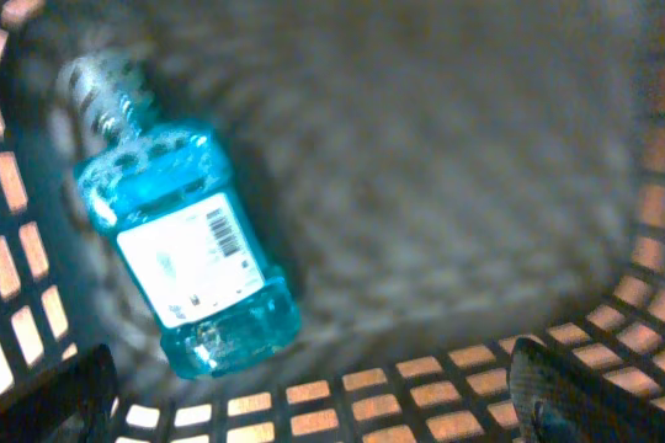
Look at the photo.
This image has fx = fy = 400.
Prompt: Would the white barcode label at 186,252 be too wide for fingers opened to 10 centimeters?
A. No
B. Yes
Response: A

Prompt: Camera stays still; the mouthwash bottle at 157,186 moves. Right or left to be horizontally centred?
A. right
B. left
Response: A

Prompt: Camera directions only: what left/right, up/down and forward/back move takes the mouthwash bottle at 157,186 to the white barcode label at 186,252?
A. 1.4 centimeters right, then 3.4 centimeters down, then 0.4 centimeters forward
B. 1.4 centimeters right, then 3.4 centimeters up, then 0.4 centimeters forward
Response: A

